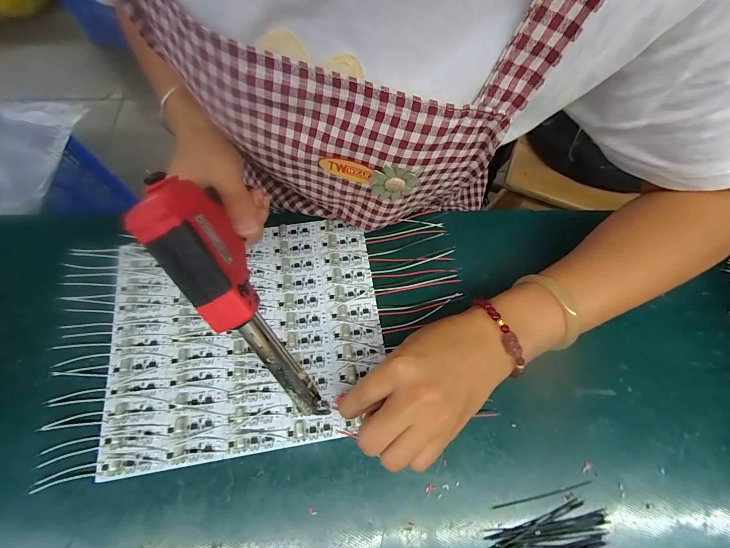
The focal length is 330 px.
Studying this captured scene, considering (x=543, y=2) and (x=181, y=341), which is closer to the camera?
(x=543, y=2)

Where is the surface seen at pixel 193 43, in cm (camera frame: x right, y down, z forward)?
(-10.1, -13.5, 19.2)

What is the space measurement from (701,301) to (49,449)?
581 millimetres

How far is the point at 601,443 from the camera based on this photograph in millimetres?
272

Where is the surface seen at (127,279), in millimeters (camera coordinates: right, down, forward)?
(-218, 5, 299)

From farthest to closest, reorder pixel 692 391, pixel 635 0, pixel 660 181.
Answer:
pixel 692 391 → pixel 660 181 → pixel 635 0

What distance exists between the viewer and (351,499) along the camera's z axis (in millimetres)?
252

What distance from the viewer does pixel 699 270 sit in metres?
0.25

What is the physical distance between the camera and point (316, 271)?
313 millimetres

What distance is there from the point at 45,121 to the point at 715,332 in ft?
3.91

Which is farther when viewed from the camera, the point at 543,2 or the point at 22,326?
the point at 22,326

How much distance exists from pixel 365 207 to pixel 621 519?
31.6 cm

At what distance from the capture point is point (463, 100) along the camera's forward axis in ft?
0.64

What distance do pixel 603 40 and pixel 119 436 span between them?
41.4 centimetres

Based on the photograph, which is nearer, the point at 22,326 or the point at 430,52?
the point at 430,52

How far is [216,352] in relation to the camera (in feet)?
0.94

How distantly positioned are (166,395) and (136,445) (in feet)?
0.13

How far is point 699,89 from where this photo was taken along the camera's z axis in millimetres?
195

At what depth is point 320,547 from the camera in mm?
241

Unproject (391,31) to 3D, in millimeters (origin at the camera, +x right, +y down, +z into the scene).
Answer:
(14, -132, 178)

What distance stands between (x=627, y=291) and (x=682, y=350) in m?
0.13

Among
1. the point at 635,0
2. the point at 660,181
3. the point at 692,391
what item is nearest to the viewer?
the point at 635,0

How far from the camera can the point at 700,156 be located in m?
0.22
